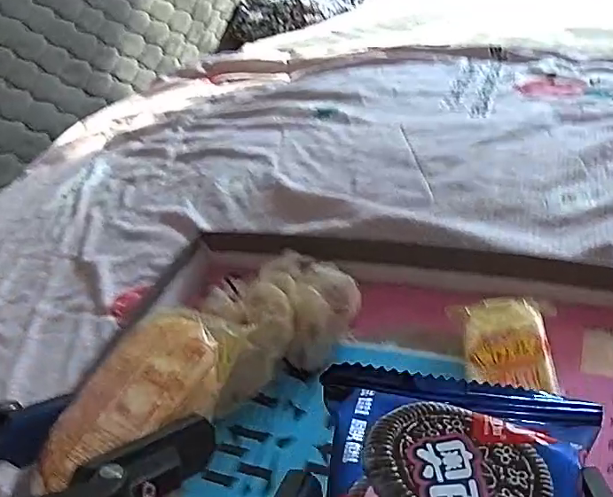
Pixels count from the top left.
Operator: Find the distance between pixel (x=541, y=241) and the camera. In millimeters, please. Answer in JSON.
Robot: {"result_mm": 321}
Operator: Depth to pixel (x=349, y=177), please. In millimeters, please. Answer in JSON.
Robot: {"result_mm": 436}
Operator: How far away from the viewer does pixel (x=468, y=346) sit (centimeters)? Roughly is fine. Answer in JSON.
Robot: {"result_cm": 24}
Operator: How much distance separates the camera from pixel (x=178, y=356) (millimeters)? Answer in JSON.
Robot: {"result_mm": 180}
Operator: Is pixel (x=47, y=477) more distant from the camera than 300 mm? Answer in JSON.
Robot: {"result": false}
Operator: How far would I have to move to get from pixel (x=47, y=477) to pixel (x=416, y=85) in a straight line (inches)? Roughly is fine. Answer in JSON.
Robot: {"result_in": 22}
